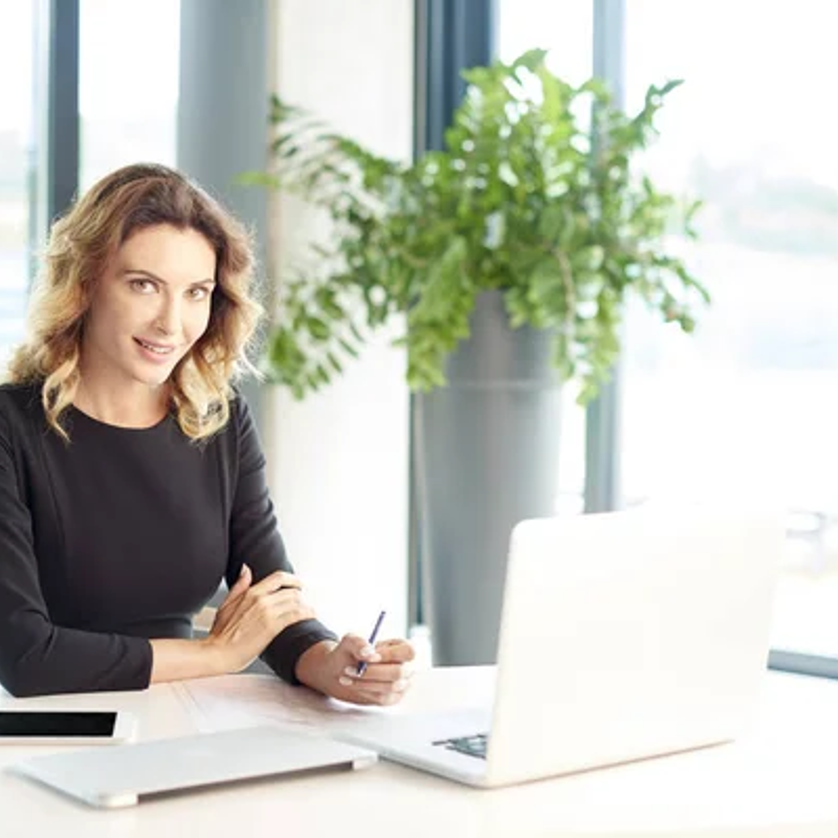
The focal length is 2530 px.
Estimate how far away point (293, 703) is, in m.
3.026
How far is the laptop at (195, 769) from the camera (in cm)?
265.7
